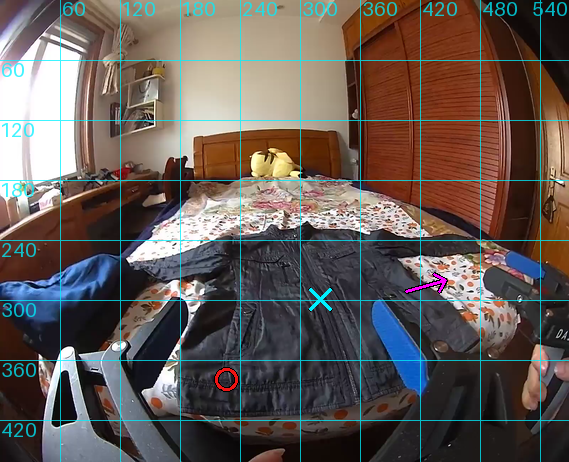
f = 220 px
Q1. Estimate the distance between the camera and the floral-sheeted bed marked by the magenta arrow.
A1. The floral-sheeted bed marked by the magenta arrow has a depth from the camera of 43.8 cm.

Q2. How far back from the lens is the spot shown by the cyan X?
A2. The scene depth at the spot shown by the cyan X is 40.9 cm.

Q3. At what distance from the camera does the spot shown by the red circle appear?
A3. Measured from the camera, the spot shown by the red circle is 23.5 cm away.

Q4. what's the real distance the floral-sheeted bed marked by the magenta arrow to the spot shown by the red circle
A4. The distance separating the floral-sheeted bed marked by the magenta arrow and the spot shown by the red circle is roughly 53.9 cm.

